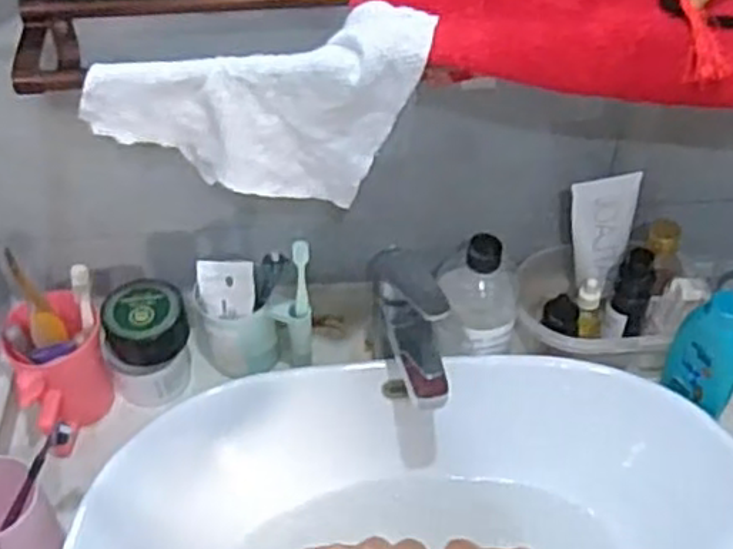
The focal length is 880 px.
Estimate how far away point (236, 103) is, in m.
0.607
